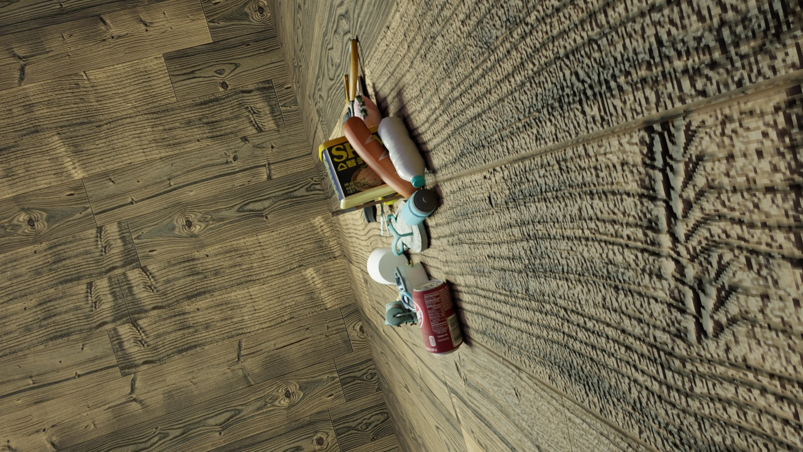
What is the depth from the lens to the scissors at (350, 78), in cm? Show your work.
Edges: (355, 38), (350, 116)
True span parallel to the image plane ~ 15.6 cm
Apparent span = sqrt((355 - 350)**2 + (116 - 38)**2) = 78 px
Focal length ~ 580 px
Distance from the camera = focal length * true span / apparent span = 580 * 15.6 / 78 = 116.0 cm
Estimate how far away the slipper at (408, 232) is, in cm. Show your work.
Edges: (403, 202), (416, 252)
True span parallel to the image plane ~ 9.8 cm
Apparent span = sqrt((416 - 403)**2 + (252 - 202)**2) = 52 px
Distance from the camera = focal length * true span / apparent span = 580 * 9.8 / 52 = 109.3 cm
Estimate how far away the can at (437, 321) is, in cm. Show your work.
Edges: (427, 281), (447, 353)
True span parallel to the image plane ~ 12.3 cm
Apparent span = sqrt((447 - 427)**2 + (353 - 281)**2) = 75 px
Distance from the camera = focal length * true span / apparent span = 580 * 12.3 / 75 = 95.1 cm
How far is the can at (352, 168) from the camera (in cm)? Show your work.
Edges: (341, 136), (369, 202)
True span parallel to the image plane ~ 12.2 cm
Apparent span = sqrt((369 - 341)**2 + (202 - 136)**2) = 72 px
Distance from the camera = focal length * true span / apparent span = 580 * 12.2 / 72 = 98.3 cm
